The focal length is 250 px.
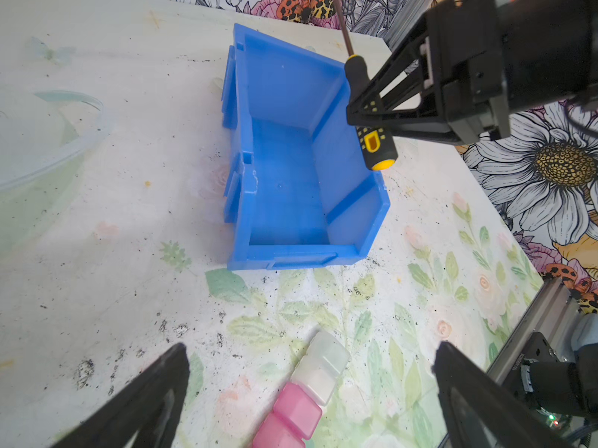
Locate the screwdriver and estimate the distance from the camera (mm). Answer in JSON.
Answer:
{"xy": [357, 75], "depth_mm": 201}

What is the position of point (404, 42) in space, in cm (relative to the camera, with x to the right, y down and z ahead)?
(6.9, -11.1, 15.6)

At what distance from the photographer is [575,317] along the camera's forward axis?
0.471 m

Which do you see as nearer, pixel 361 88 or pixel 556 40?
pixel 556 40

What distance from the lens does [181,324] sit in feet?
0.792

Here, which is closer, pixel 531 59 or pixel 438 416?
pixel 531 59

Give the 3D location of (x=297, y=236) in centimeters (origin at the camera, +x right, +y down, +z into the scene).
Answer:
(-0.1, 1.4, 31.9)

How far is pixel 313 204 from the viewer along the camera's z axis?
0.346 metres

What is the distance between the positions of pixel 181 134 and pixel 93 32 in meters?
0.170

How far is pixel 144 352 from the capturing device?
22.4cm

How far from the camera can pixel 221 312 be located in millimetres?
256

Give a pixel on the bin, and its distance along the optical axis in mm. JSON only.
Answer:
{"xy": [296, 258], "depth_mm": 252}

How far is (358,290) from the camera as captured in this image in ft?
1.053

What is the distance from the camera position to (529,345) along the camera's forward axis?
38.2 centimetres

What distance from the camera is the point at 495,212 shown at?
1.721ft

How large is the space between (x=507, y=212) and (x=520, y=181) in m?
0.074

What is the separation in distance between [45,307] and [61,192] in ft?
0.320

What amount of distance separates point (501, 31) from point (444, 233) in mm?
361

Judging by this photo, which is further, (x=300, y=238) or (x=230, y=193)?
(x=300, y=238)
